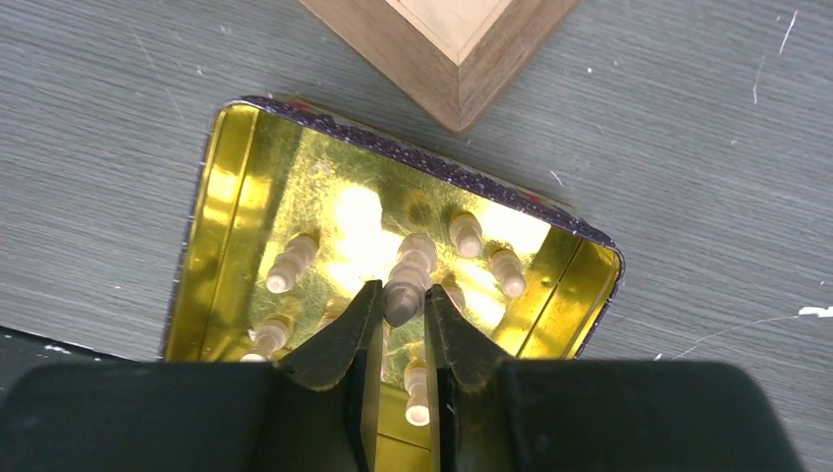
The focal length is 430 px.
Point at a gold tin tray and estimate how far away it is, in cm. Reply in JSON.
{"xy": [307, 174], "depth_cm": 21.0}
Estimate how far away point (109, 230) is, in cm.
22.6
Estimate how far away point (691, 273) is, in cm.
22.5
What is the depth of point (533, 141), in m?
0.20
